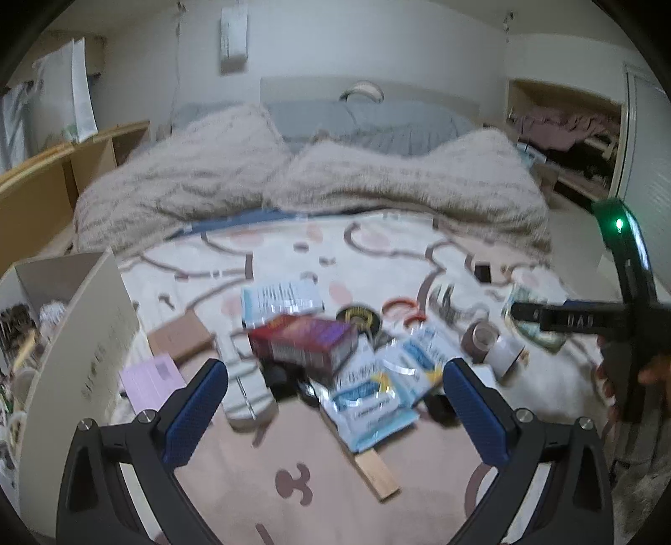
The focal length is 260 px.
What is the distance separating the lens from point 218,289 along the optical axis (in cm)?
34.6

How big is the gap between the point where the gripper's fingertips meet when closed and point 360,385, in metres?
0.09

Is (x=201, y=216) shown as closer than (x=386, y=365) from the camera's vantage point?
No

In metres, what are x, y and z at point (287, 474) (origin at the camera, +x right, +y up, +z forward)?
(-0.036, -0.146, 0.162)

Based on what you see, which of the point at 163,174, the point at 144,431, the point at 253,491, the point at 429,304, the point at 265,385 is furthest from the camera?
the point at 163,174

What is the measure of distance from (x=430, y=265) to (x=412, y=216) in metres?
0.13

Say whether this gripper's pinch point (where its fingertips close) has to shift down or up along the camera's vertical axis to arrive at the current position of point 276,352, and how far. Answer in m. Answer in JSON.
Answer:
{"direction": "down", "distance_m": 0.021}

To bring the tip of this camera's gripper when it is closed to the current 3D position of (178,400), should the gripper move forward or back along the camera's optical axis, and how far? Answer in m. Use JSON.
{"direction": "back", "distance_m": 0.056}

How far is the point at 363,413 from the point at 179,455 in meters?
0.15

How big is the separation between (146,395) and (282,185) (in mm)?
500

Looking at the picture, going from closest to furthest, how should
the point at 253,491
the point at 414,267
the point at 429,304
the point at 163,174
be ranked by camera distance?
the point at 253,491
the point at 429,304
the point at 414,267
the point at 163,174

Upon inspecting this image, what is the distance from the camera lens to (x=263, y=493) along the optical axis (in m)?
0.15

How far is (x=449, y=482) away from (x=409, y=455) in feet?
0.14

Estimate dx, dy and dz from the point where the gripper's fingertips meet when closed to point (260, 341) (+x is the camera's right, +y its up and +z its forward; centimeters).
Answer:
(-6.6, -1.4, 9.6)

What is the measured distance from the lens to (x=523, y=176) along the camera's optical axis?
1.467 feet

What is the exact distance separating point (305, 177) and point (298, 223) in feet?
0.51

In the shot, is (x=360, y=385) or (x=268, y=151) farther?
(x=268, y=151)

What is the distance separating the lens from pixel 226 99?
2.784 feet

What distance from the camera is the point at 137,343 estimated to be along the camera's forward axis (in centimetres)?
25.3

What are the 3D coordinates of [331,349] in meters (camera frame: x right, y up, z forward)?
(-0.001, -0.050, 0.206)

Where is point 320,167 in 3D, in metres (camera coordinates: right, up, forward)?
(-0.029, 0.282, 0.558)

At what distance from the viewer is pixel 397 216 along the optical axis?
458 millimetres

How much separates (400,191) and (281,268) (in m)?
0.28

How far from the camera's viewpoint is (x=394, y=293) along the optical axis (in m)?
0.33

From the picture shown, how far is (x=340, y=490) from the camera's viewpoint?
15.2cm

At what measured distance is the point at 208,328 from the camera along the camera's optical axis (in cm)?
28.9
